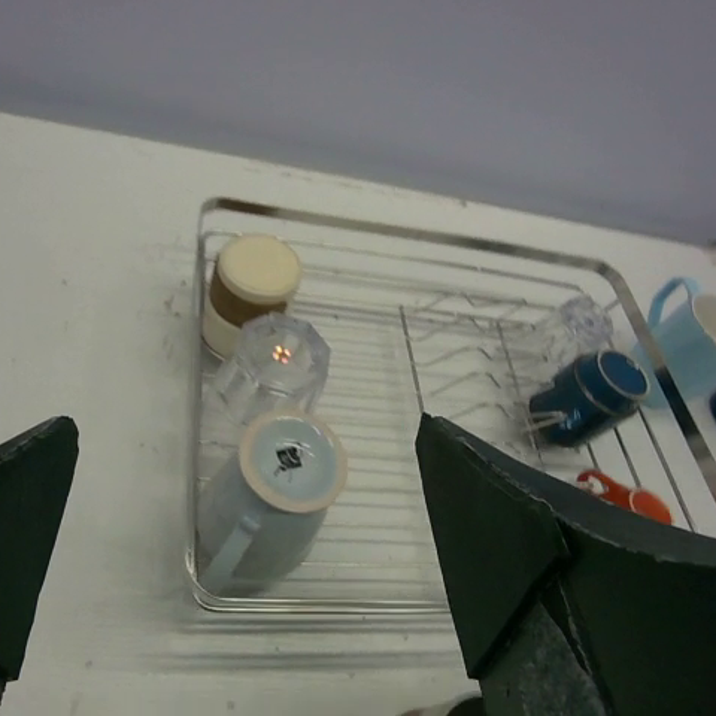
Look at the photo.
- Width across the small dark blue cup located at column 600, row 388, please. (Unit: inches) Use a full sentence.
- The small dark blue cup located at column 600, row 388 is roughly 2.4 in across.
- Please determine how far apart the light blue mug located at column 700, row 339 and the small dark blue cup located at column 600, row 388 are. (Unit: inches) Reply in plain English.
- Straight-line distance, the light blue mug located at column 700, row 339 to the small dark blue cup located at column 600, row 388: 6.1 in.
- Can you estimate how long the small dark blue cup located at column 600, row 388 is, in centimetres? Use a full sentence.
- Tip to tip, the small dark blue cup located at column 600, row 388 measures about 9.6 cm.
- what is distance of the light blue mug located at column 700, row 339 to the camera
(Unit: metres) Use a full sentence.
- In camera coordinates, the light blue mug located at column 700, row 339 has a depth of 0.534 m.
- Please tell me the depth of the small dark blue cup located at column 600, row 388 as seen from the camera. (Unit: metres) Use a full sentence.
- The distance from the camera to the small dark blue cup located at column 600, row 388 is 0.466 m.
